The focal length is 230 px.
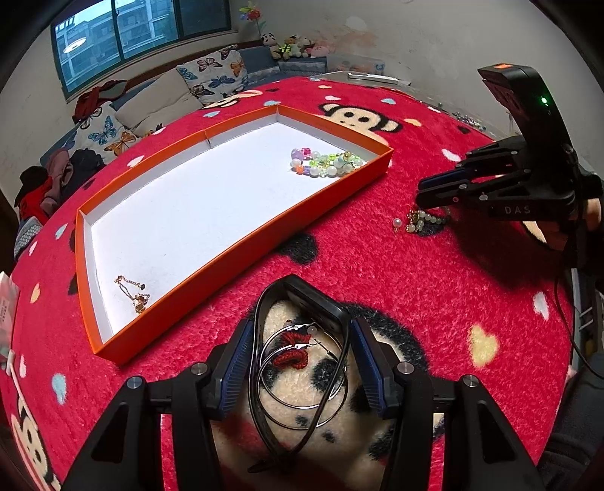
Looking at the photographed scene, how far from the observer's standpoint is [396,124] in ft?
0.963

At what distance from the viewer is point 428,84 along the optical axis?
1244 mm

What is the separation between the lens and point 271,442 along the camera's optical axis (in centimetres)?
9.3

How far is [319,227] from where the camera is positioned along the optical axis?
179mm

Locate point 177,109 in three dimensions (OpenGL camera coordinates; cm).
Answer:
(-89.2, 108.6, -120.7)

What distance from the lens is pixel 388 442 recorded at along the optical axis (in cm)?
9.2

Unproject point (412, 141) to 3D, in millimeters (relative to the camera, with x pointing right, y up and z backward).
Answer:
(155, 170, -268)

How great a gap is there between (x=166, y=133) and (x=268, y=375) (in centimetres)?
41.4

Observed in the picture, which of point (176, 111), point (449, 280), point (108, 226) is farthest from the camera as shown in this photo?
point (176, 111)

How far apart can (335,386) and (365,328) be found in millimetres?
40

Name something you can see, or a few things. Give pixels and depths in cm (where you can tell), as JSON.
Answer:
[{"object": "orange tray", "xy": [234, 246], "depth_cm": 13.0}, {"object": "red knot", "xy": [295, 355], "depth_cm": 11.7}, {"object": "colourful bead bracelet", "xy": [325, 164]}, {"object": "small gold chain", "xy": [140, 303]}]

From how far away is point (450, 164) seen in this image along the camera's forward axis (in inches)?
9.26

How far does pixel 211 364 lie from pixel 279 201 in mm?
146

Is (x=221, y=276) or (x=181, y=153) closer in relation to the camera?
(x=221, y=276)

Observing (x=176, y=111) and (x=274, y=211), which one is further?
(x=176, y=111)

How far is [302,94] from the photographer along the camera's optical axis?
0.370m

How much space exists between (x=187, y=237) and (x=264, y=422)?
0.482 feet

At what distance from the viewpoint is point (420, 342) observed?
124mm
